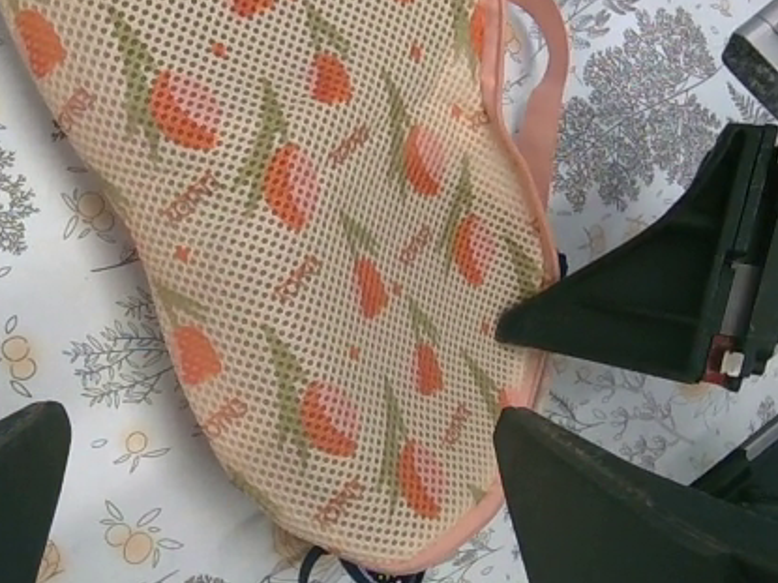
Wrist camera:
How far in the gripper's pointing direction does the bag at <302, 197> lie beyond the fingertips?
Approx. 0.121 m.

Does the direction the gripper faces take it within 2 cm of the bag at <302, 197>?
No.

